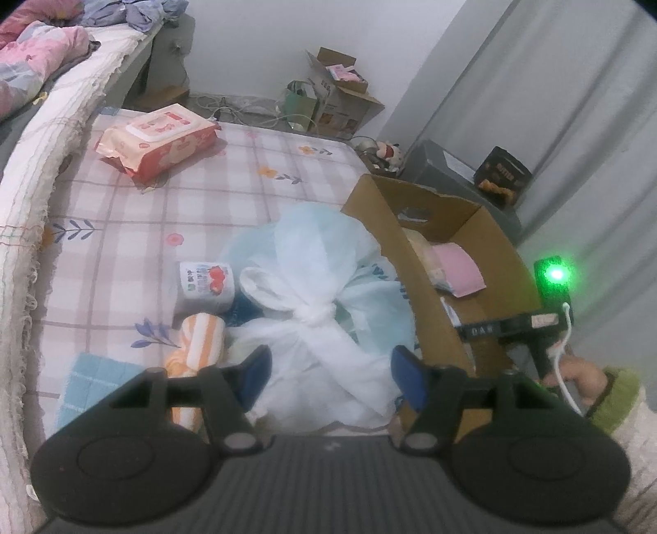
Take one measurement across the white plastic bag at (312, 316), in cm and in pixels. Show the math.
Actual span ~ 14.2 cm
Edge pixels: (249, 321), (411, 310)
Apparent span = sqrt((411 - 249)**2 + (321 - 310)**2) = 162 px
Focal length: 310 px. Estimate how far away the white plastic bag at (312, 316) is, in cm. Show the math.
Distance from the camera = focal length * actual span / apparent span = 310 * 14.2 / 162 = 27.2 cm
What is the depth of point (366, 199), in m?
0.362
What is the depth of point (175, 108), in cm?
41.1
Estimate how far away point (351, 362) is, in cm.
22.2
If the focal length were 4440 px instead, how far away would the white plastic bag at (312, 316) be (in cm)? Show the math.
Distance from the camera = focal length * actual span / apparent span = 4440 * 14.2 / 162 = 389.2 cm
